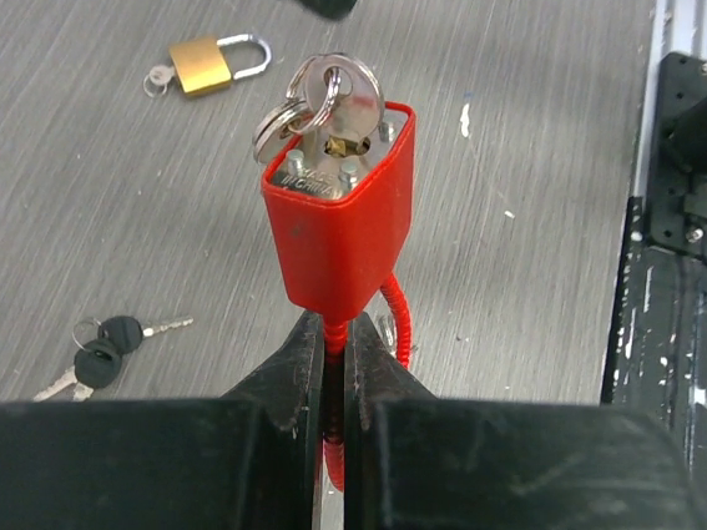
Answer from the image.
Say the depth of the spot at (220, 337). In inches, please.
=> 13.6in
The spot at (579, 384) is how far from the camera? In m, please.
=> 0.368m
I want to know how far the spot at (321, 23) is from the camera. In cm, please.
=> 43.6cm
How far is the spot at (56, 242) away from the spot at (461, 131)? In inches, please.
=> 13.1in
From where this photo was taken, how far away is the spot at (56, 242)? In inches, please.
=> 13.8in
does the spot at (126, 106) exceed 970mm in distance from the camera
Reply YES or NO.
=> NO
